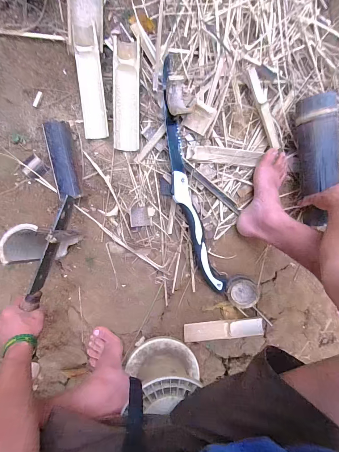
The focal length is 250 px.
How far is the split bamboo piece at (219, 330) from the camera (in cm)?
67.6
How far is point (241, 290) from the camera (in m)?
0.64
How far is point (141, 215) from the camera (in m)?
0.64
